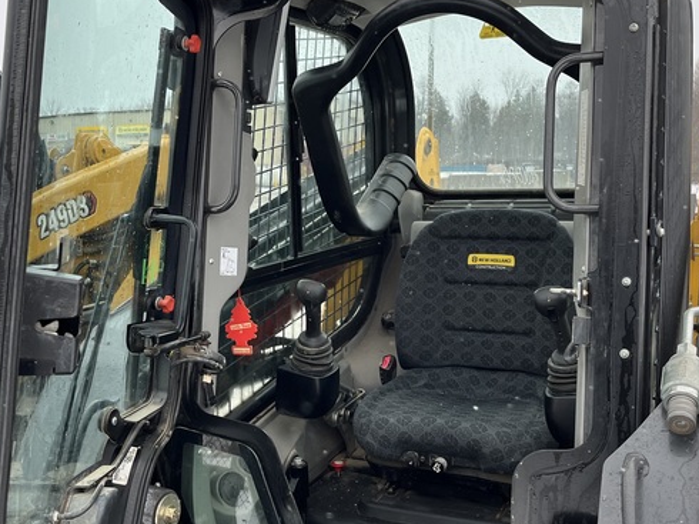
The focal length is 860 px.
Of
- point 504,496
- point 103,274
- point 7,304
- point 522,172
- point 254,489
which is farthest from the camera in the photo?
point 522,172

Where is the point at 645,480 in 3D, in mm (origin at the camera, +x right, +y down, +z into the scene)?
(572, 422, 1670)

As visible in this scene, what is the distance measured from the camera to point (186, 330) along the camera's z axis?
7.37ft

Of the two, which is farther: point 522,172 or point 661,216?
point 522,172

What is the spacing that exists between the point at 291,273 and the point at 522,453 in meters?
1.07

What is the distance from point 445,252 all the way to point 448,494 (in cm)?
96

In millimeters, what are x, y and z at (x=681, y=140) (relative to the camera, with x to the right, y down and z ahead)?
(984, -360, 2550)

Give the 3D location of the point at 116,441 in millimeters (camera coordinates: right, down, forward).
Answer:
(-552, 425, 2031)

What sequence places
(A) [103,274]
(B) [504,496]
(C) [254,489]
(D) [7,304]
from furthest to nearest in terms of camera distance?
(B) [504,496]
(C) [254,489]
(A) [103,274]
(D) [7,304]

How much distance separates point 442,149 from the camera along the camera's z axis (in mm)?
4059

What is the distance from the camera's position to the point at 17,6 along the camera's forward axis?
1491mm

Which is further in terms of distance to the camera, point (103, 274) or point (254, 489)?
point (254, 489)

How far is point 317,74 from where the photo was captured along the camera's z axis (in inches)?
119

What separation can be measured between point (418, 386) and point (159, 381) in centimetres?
134

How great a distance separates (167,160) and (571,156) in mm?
2030

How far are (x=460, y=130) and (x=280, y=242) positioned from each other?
1222 millimetres

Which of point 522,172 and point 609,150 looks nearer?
point 609,150

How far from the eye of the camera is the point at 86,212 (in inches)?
71.6

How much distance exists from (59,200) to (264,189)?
1439mm

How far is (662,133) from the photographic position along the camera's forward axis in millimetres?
2030

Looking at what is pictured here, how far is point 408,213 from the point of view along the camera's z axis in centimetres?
394

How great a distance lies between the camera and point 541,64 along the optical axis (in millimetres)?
3644

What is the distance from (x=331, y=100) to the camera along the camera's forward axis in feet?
10.3
